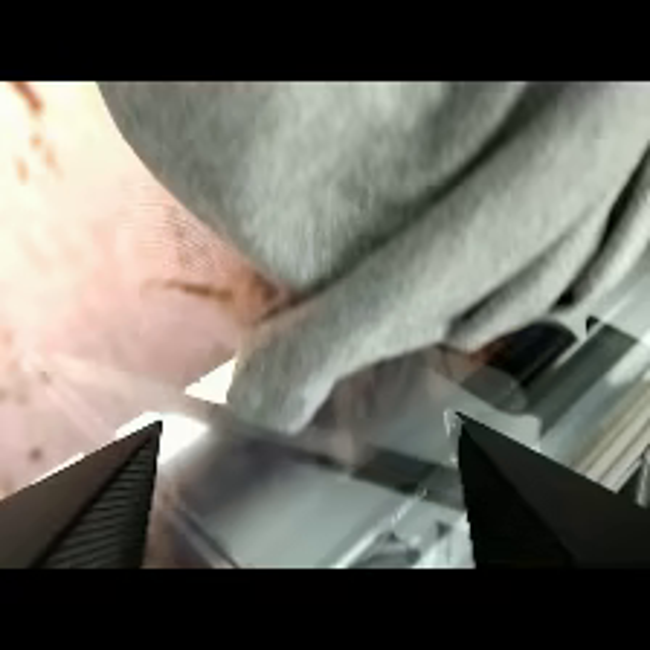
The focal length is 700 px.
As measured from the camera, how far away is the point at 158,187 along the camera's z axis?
20.4 centimetres

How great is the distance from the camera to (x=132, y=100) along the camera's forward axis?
0.186 meters

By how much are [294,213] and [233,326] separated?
4.4cm

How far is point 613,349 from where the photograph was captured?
1.590ft

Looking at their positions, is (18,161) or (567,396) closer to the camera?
(18,161)

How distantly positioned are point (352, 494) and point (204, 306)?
0.449ft

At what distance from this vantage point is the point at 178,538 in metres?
0.262

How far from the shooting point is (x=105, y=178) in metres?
0.192

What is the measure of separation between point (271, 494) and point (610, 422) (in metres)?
0.345

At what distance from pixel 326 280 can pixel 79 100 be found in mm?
111

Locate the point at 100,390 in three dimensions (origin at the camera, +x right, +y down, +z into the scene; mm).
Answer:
(-63, 17, 217)

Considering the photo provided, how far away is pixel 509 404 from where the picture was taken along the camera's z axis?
1.361 feet

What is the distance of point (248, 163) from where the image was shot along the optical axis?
21.5cm

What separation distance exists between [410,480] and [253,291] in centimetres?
16.0

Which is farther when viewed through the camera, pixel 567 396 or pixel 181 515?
pixel 567 396

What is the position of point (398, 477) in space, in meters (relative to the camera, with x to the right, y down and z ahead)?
(0.048, 0.070, 0.346)

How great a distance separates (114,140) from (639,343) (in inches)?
17.15

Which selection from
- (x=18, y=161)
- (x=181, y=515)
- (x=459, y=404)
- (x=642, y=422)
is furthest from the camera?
(x=642, y=422)

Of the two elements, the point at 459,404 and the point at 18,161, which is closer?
the point at 18,161

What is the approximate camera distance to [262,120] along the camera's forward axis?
0.696ft

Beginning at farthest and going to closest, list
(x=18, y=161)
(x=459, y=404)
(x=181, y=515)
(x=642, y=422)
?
(x=642, y=422) > (x=459, y=404) > (x=181, y=515) > (x=18, y=161)

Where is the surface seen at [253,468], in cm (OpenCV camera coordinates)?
(-1.9, 5.2, 27.5)

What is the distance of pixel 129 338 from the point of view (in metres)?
0.217
